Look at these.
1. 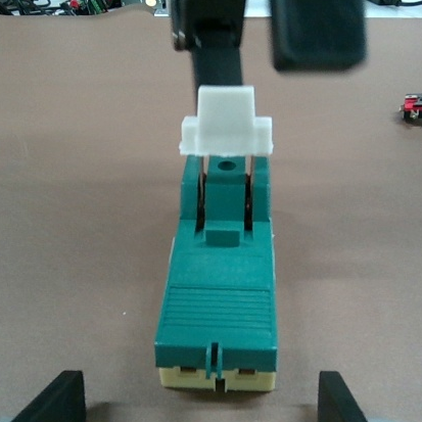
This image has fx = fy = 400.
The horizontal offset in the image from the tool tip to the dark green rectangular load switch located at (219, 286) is 0.3 inches right.
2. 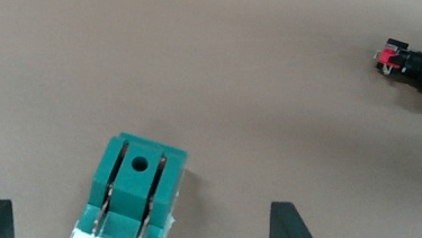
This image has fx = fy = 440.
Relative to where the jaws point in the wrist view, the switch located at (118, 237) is 1.2 inches down.
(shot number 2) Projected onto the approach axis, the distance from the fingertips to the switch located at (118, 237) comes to 1.9 inches.
